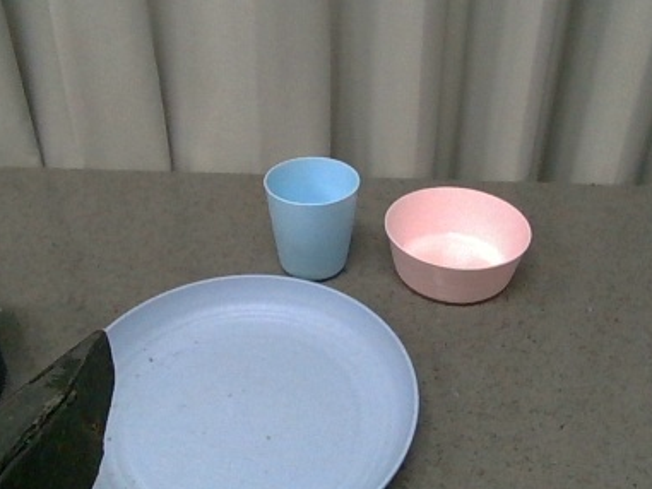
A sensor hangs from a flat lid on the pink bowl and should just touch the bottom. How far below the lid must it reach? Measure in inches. ~1.6 inches
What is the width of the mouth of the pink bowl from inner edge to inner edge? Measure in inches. ~4.3 inches
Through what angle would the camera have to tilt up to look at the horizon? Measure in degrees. ~34°
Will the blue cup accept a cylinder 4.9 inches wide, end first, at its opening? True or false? false
